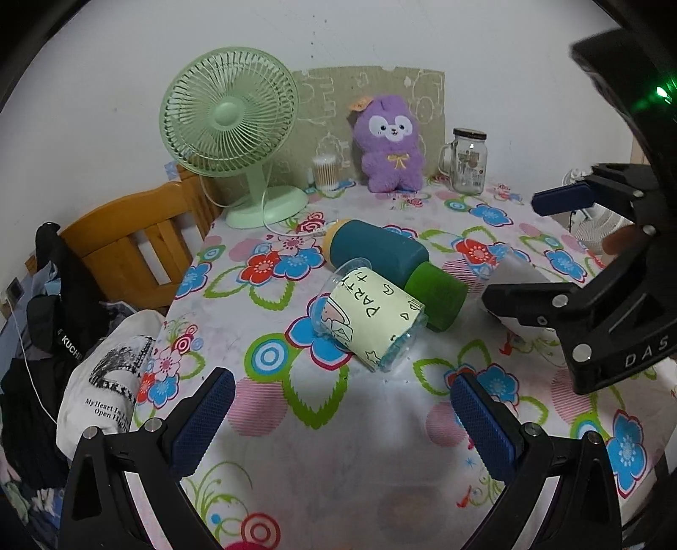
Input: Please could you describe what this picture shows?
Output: It shows a gripper's view of a table with a flowery cover, holding a fan, a plush toy, jars and a few objects lying on their sides, with a wooden chair and a pile of clothes on the left.
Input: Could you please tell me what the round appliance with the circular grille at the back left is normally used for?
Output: It is normally used to blow air and keep people cool.
Input: the depth at the point at (x=514, y=208), in inches? No need to be exact. Just the number.
Output: 17
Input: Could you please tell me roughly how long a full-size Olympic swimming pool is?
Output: An Olympic swimming pool is 50 metres long.
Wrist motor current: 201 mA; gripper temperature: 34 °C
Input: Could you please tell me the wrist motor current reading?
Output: The wrist motor current is 201 mA.
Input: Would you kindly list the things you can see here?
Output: I can see a green fan, a purple plush toy, a glass mug with a lid, a container of cotton swabs, a teal and green cylindrical object, a clear cup with a paper wrap, a floral tablecloth, a wooden chair, some clothes and bags, and parts of a gripper.
